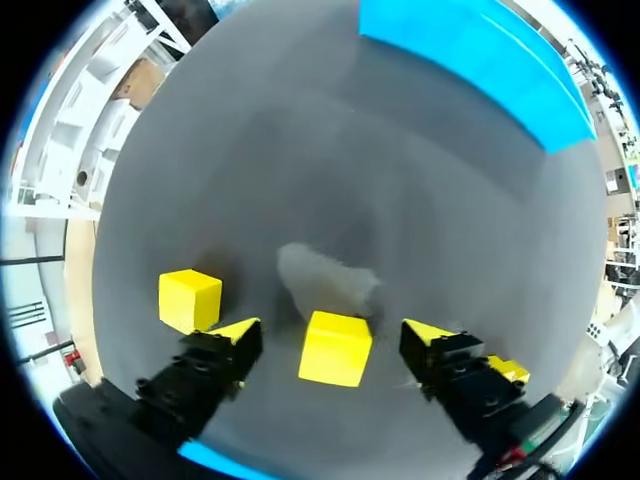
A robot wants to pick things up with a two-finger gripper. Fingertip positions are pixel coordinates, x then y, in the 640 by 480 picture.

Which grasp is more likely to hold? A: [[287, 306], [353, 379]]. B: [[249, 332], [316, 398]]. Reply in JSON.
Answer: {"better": "A", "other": "misses"}

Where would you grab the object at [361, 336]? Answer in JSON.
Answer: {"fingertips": [[289, 330], [378, 346]]}

